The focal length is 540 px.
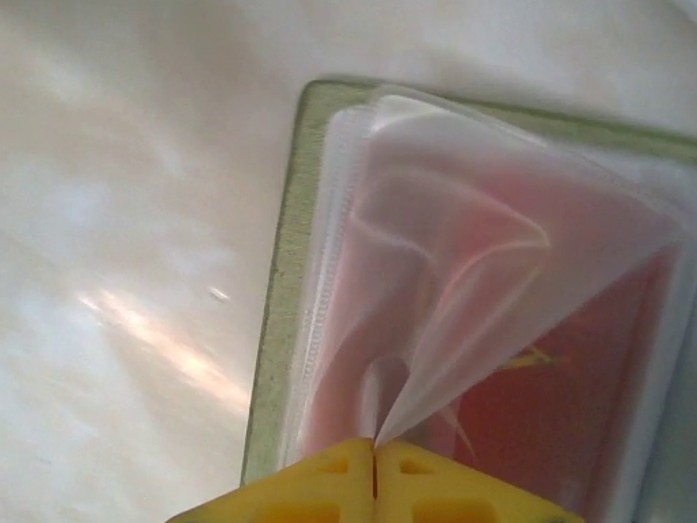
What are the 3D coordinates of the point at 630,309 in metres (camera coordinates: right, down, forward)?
(0.054, 0.009, 0.099)

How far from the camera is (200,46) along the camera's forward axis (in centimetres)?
10.7

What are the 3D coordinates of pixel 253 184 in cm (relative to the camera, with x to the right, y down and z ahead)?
(-1.9, -1.5, 10.8)

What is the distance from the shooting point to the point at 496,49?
9.9 centimetres

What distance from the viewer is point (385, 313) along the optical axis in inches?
4.07

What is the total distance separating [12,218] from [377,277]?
0.261ft

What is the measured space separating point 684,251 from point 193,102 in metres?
0.099

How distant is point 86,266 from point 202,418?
0.133 ft

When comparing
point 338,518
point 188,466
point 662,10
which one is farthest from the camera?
point 188,466

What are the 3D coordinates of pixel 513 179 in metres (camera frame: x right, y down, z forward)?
(0.031, -0.015, 0.099)

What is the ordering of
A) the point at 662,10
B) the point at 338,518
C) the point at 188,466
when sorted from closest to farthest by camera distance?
the point at 338,518 → the point at 662,10 → the point at 188,466

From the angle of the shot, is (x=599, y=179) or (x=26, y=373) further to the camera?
(x=26, y=373)

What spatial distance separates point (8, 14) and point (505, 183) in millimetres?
107

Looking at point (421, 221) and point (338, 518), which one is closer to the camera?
point (338, 518)

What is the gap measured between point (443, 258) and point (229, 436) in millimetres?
58

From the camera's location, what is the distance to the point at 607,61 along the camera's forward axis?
9.6 centimetres

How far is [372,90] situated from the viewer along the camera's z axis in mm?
103

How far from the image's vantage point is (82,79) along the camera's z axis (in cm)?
11.2

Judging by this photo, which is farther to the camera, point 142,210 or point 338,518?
point 142,210

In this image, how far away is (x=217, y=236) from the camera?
4.33 inches

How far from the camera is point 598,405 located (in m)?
0.102

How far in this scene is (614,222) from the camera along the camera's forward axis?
0.098 metres
